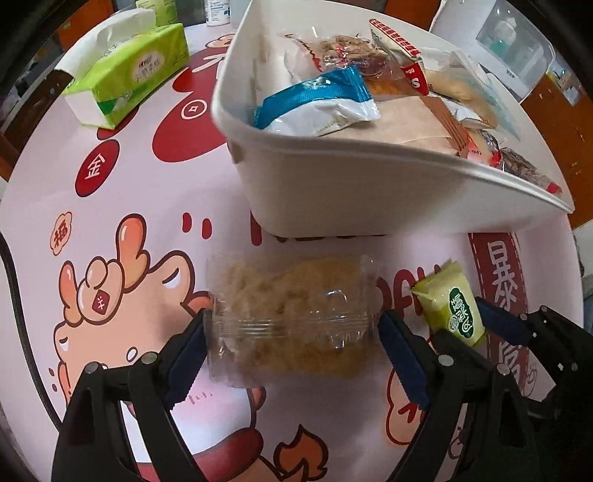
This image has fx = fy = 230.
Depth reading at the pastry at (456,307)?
4.6 in

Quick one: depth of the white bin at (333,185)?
2.9 in

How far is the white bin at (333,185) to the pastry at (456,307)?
4.6 in

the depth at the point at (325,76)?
3.9 in

